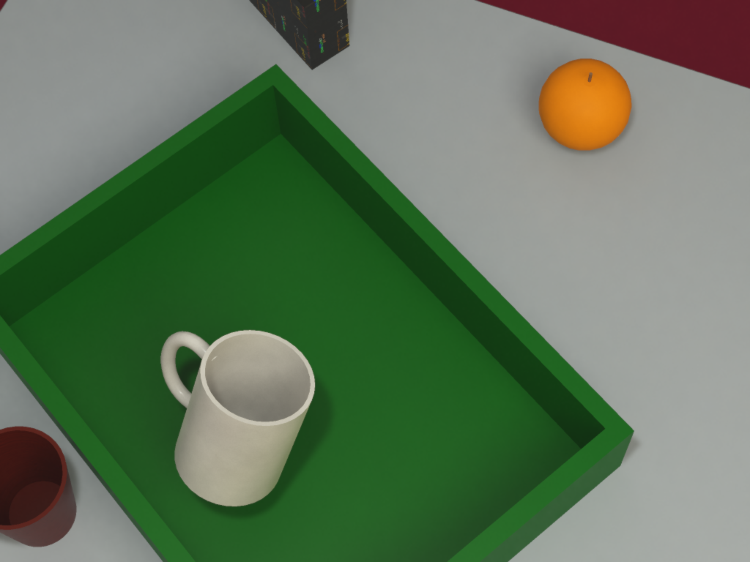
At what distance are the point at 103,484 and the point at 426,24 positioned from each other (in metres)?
0.48

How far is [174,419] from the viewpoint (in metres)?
1.08

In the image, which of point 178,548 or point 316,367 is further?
point 316,367

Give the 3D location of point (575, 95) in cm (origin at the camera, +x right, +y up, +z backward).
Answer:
(15.6, 14.5, -112.3)

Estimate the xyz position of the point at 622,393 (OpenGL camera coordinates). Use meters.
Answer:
(0.186, -0.084, -1.083)

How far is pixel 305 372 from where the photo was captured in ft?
3.11

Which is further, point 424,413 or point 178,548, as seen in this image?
point 424,413

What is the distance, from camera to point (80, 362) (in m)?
1.10

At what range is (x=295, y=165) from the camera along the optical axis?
1.17 metres

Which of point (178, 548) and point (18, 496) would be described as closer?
point (178, 548)

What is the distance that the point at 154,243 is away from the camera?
45.12 inches

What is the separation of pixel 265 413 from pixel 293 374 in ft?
0.19

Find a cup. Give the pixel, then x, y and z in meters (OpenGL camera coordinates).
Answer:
(34, 488), at (-0.250, -0.152, -1.058)

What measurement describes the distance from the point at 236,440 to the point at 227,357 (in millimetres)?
67

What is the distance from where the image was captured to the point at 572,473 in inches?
38.55

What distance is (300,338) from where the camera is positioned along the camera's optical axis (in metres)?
1.11

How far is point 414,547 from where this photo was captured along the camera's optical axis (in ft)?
3.39

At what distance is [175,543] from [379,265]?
0.29 m
